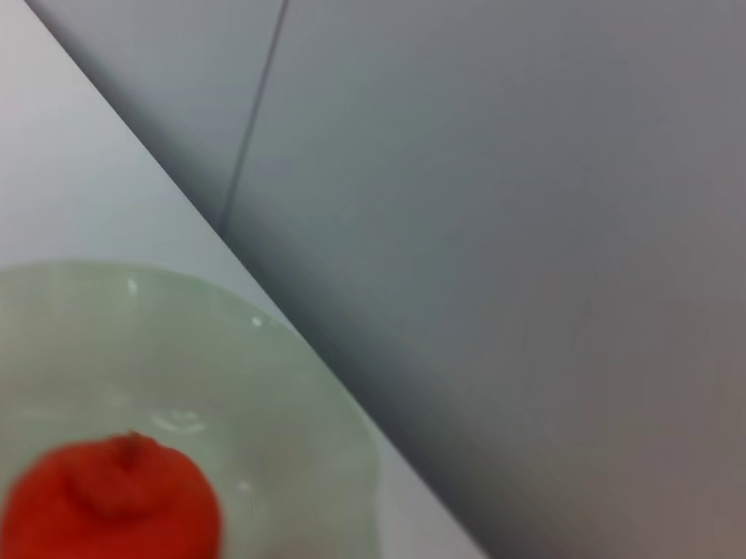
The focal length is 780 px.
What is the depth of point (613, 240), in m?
0.340
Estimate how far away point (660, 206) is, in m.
0.322
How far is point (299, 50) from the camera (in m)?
0.456
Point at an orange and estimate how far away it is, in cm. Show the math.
Pixel: (108, 501)
Opposite edges: (8, 496), (215, 496)
Size in pixels = 215 - 8 = 207 px
True size ~ 7.6 cm
Distance = focal length * true size / size in pixels = 780 * 7.6 / 207 = 28.6 cm
